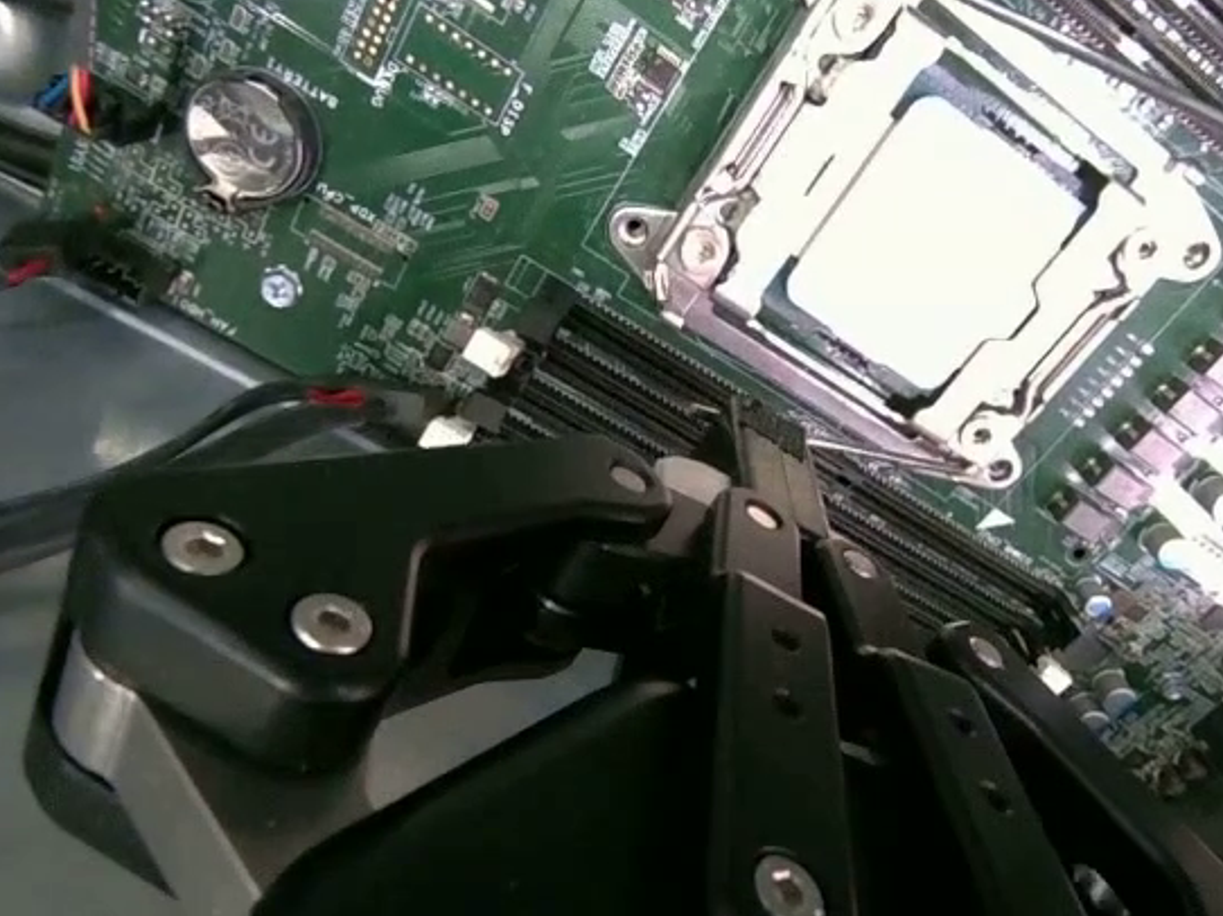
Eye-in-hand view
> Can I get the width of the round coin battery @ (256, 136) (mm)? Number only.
22
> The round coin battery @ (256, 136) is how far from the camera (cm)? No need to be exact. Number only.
16
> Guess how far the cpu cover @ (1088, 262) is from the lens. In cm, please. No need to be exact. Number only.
17
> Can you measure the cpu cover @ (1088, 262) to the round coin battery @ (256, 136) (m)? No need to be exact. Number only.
0.15
